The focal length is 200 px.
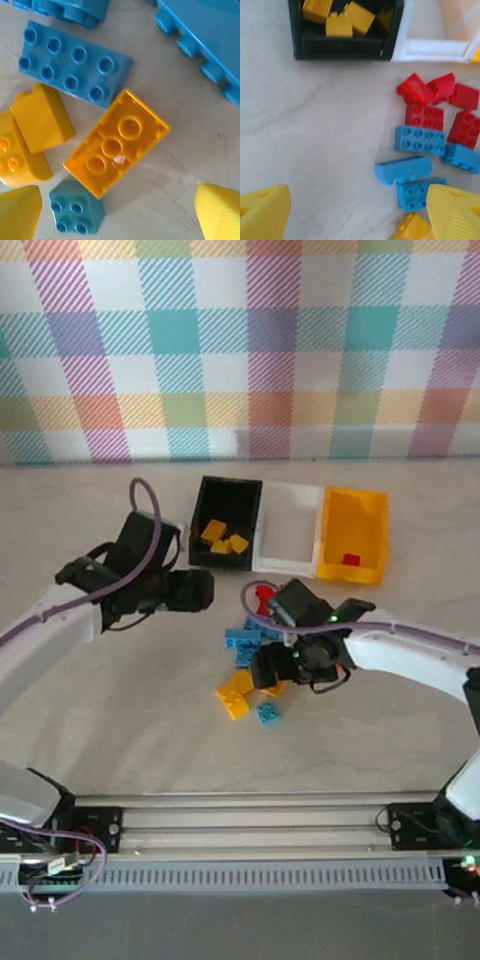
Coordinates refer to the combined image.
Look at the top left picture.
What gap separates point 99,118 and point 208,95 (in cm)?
6.9

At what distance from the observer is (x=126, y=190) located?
0.141 meters

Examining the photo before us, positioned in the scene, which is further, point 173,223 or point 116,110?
point 173,223

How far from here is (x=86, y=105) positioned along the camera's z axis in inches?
5.30

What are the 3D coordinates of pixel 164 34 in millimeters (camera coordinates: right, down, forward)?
(25, -49, 112)

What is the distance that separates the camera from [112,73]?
0.343 ft

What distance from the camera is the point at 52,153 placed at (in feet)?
0.496

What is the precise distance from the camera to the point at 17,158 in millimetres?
136

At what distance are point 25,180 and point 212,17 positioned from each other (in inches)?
5.99

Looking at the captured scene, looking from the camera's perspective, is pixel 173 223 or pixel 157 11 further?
pixel 173 223

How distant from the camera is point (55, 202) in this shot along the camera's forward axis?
0.438 ft

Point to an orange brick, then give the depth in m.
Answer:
(117,150), 0.115 m

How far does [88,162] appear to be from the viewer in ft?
0.395

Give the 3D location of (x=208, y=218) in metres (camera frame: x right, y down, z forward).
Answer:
(0.037, 0.041, 0.082)

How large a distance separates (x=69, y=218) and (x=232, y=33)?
0.142 m

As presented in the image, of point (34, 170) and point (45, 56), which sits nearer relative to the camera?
point (45, 56)

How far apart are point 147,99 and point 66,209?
0.092m

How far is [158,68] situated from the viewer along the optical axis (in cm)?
11.7
